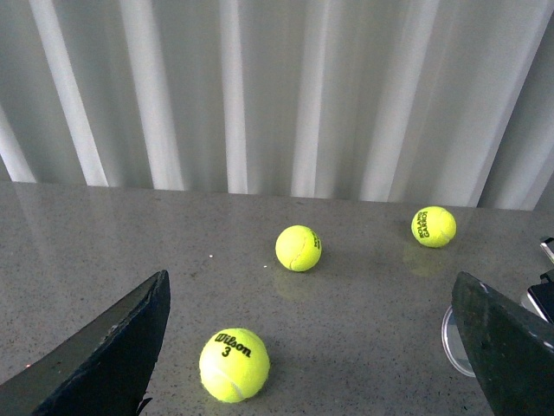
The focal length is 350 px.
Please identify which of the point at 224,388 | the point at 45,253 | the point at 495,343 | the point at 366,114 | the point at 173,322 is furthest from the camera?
the point at 366,114

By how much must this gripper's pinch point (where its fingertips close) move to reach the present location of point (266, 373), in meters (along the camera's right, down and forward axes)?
(-0.019, 0.136, 0.234)

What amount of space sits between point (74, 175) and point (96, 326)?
2.559ft

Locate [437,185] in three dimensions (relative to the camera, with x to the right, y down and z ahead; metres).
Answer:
(0.335, -0.058, 0.716)

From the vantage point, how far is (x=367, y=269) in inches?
20.82

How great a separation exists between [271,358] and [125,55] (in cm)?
54.2

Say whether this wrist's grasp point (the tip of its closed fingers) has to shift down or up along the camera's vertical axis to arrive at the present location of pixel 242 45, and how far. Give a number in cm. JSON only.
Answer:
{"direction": "up", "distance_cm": 28.9}

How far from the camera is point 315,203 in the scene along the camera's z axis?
69.6cm

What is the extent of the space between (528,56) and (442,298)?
0.418 m

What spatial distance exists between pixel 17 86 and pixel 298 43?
1.689 feet

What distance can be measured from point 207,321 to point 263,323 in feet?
0.228

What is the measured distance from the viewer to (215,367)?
31.7cm

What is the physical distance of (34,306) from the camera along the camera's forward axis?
0.431 m

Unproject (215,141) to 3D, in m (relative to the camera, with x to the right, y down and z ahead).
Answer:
(-0.121, -0.140, 0.678)

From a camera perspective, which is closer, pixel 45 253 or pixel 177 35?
pixel 45 253

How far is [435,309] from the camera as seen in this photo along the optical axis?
465 millimetres

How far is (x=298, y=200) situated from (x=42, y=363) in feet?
2.119

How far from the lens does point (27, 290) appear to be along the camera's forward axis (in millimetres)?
454

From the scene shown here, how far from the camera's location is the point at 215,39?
57.0cm

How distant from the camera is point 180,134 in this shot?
0.655 meters

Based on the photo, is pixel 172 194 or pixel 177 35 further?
pixel 172 194

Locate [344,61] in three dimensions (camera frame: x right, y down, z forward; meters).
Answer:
(0.113, -0.254, 0.576)

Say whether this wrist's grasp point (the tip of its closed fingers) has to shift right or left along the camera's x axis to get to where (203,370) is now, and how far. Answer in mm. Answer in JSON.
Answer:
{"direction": "left", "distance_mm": 78}

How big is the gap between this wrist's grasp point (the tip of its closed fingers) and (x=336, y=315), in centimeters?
36.7

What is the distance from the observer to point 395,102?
60.9 cm

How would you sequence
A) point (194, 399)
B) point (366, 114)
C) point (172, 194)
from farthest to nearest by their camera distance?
1. point (172, 194)
2. point (366, 114)
3. point (194, 399)

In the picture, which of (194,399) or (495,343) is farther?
(194,399)
